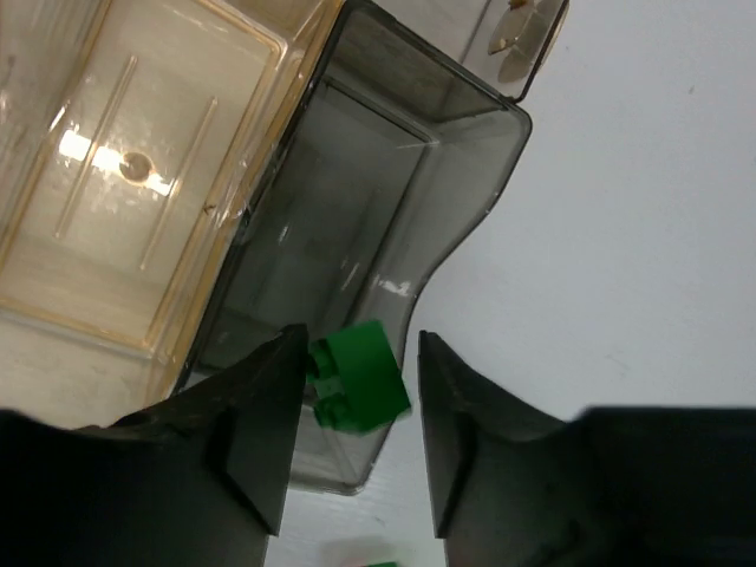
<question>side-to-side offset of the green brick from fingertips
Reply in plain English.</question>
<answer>0.1cm right, approximately.</answer>
